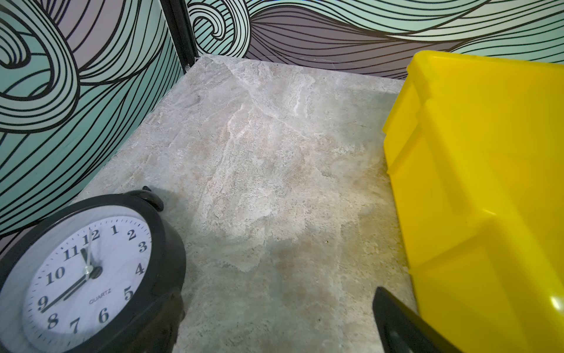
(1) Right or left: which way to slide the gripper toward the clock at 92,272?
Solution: left
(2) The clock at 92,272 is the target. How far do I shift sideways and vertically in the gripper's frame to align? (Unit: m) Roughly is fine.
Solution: 0.12 m left, then 0.02 m down
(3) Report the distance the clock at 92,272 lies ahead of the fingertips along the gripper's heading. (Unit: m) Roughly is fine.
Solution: 0.03 m
